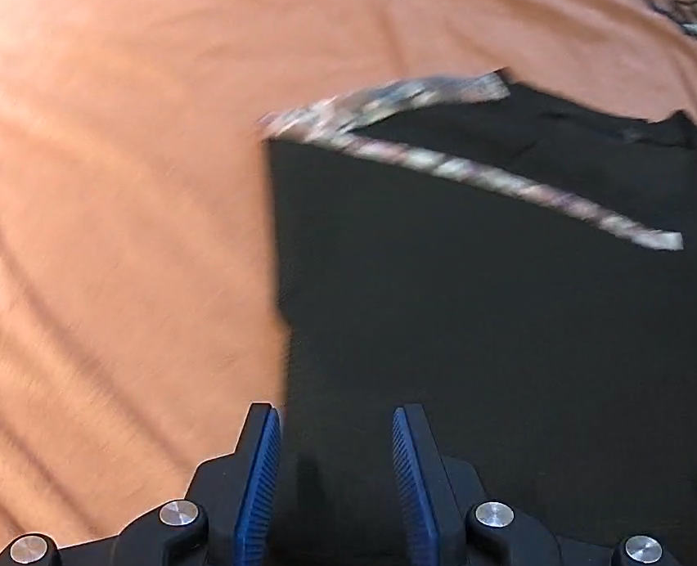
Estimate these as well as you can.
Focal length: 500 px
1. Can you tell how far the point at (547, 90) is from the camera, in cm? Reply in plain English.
The depth of the point at (547, 90) is 32.3 cm.
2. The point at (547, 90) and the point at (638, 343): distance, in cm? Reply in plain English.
The distance of the point at (547, 90) from the point at (638, 343) is about 19.3 cm.
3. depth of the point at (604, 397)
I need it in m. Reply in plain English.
From the viewpoint of this photo, the point at (604, 397) is 0.210 m away.
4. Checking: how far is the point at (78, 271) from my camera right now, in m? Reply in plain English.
The camera is separated from the point at (78, 271) by 0.195 m.
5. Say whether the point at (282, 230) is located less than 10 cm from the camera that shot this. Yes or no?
no
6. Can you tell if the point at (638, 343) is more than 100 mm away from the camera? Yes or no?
yes
